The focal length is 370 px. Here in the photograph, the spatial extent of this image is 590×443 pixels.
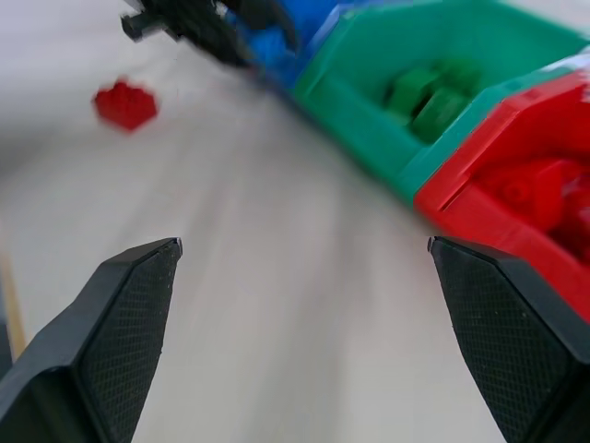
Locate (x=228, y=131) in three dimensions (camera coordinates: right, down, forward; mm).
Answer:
(-46, -67, 274)

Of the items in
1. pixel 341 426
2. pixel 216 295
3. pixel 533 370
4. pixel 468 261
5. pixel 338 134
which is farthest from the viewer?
pixel 338 134

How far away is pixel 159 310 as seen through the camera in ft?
0.276

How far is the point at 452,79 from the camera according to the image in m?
0.293

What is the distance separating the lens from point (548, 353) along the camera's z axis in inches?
2.33

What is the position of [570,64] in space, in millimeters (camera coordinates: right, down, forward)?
(162, -90, 209)

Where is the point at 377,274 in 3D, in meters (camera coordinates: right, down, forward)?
(0.047, 0.029, 0.194)

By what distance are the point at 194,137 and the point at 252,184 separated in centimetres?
6.6

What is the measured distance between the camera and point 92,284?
2.68 inches

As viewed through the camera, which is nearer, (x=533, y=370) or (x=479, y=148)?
(x=533, y=370)

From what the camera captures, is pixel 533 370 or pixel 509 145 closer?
pixel 533 370

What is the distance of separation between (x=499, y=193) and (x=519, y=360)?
145mm

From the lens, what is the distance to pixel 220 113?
0.288 meters

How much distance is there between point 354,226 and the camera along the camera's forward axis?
21.6 cm

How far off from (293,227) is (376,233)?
49 millimetres

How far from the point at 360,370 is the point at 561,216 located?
5.18 inches

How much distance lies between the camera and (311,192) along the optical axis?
235 mm

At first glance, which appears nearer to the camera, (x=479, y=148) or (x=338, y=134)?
(x=479, y=148)

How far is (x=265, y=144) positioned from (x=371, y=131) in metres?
0.080

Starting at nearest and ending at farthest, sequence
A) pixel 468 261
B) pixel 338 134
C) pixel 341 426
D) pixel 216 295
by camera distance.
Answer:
pixel 468 261 < pixel 341 426 < pixel 216 295 < pixel 338 134

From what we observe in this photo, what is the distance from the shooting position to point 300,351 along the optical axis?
0.544ft

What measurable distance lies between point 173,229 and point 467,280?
165 millimetres

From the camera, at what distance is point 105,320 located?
0.061 meters
